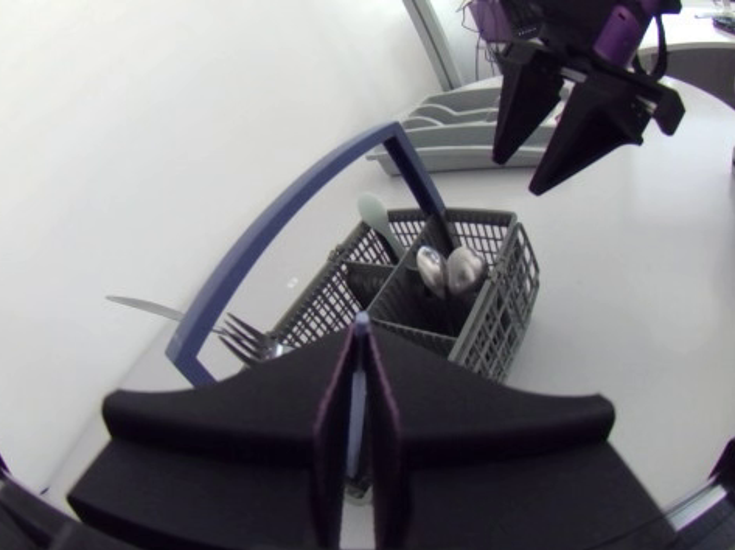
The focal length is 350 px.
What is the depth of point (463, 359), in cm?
18.3
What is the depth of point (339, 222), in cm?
60.9
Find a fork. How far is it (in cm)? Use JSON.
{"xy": [252, 344], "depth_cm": 19.5}
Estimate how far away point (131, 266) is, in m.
0.584
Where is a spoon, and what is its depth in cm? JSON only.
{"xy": [431, 264], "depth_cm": 22.3}
